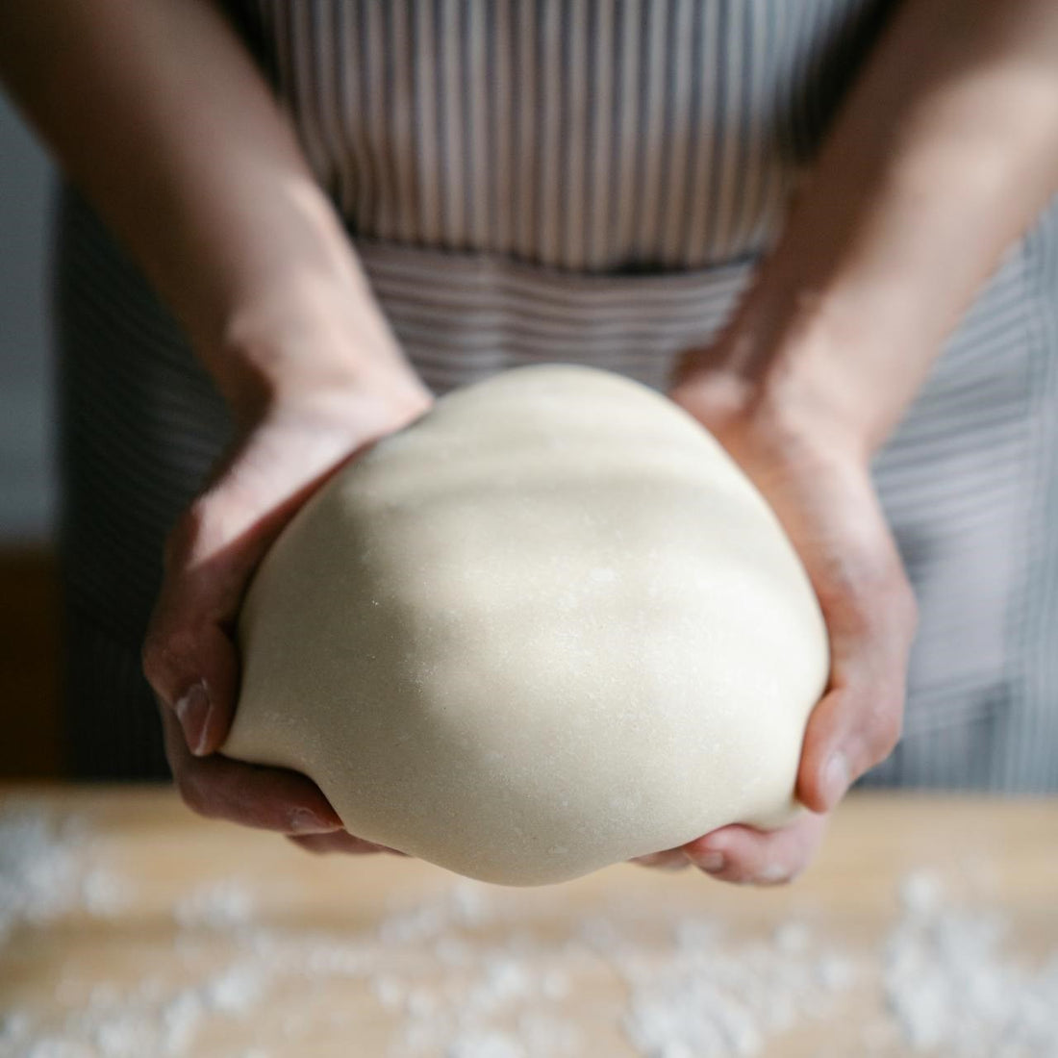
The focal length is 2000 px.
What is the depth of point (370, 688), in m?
0.667
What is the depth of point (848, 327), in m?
0.821
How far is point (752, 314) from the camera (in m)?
0.849
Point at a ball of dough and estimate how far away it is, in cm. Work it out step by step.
Pixel: (537, 636)
Edge pixels: (244, 653), (820, 619)
Size in the image = √((820 - 244)² + (653 - 619)²) = 577 px
Real size ≈ 19.5 cm
Depth = focal length × real size / size in the image = 2000 × 19.5 / 577 = 67.6 cm
